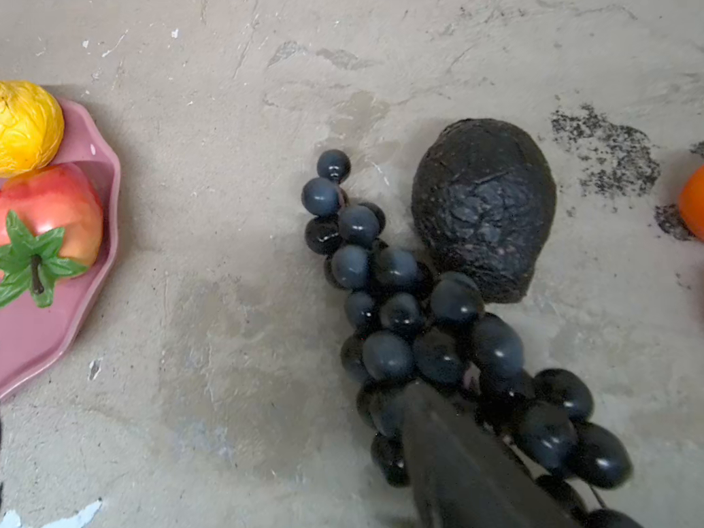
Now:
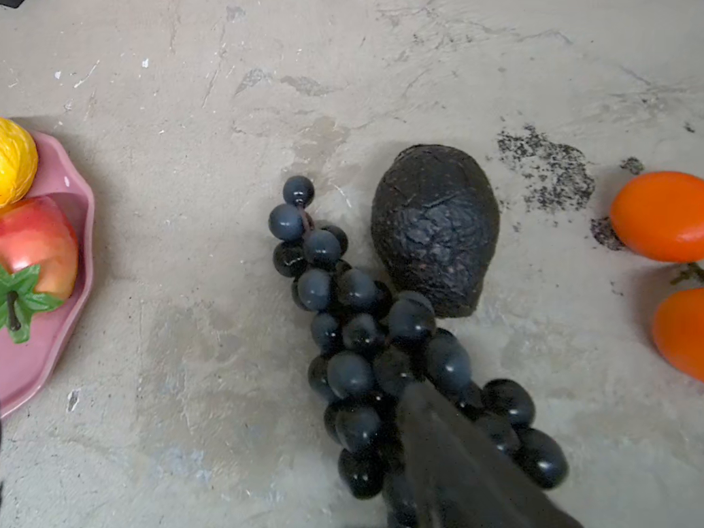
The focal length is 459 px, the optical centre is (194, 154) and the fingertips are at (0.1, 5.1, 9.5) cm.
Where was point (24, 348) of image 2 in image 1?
[47, 314]
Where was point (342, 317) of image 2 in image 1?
[379, 296]
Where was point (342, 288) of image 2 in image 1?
[380, 265]
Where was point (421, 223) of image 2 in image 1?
[469, 200]
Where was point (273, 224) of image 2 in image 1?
[306, 199]
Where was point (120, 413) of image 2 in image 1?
[142, 384]
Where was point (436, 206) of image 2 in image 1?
[486, 182]
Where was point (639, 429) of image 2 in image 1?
out of view
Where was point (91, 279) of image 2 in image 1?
[115, 249]
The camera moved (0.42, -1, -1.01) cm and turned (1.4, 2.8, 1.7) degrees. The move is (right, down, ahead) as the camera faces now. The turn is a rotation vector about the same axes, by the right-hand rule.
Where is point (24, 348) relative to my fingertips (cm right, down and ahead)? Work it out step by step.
In image 1: (47, 314)
Lens distortion: small, but non-square pixels can throw off triangulation
Depth by eye ≈ 24.6 cm
Right of the camera ≈ -9.1 cm
Down from the camera ≈ 9.7 cm
Offset = (right, down, depth) - fingertips = (-9.1, 9.7, 24.6) - (0.1, 5.1, 9.5) = (-9.2, 4.6, 15.1) cm
Between the fingers? no
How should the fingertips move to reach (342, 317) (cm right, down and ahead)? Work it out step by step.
In image 1: (379, 296)
Lens distortion: small
Without the rotation = (379, 296) rotated by (-1.4, -2.8, -1.7) degrees = (359, 300)
Parallax in x = 359 - 342 = 17 px
Pixels from centre = 359 - 194 = 165 px
Depth = (focal length × move right - pixels from centre × move ahead) / parallax = (459 × 0.42 - 165 × (-1.01)) / 17 = (192.78 - (-166.65)) / 17 = 359.43 / 17 = 21.1 cm
Right of the camera ≈ 6.8 cm
Down from the camera ≈ 7.0 cm
Offset = (right, down, depth) - fingertips = (6.8, 7.0, 21.1) - (0.1, 5.1, 9.5) = (6.7, 1.9, 11.6) cm
Between the fingers? no
